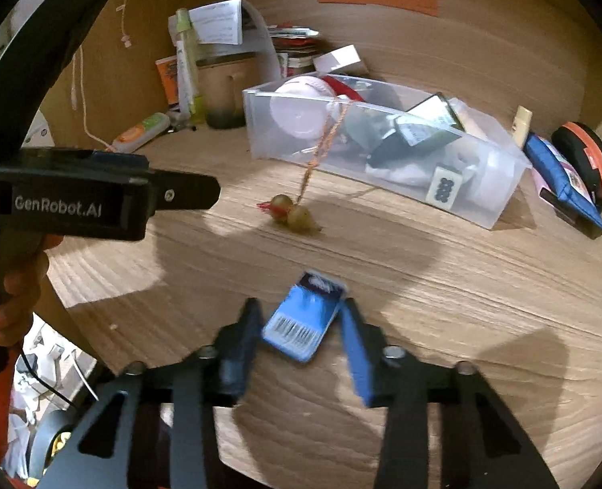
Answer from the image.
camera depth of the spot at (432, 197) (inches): 7.3
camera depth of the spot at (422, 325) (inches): 4.7
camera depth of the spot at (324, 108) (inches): 7.0
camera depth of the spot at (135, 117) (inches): 12.8
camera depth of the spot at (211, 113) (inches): 12.1
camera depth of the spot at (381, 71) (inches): 13.2
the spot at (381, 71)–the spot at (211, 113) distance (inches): 11.4
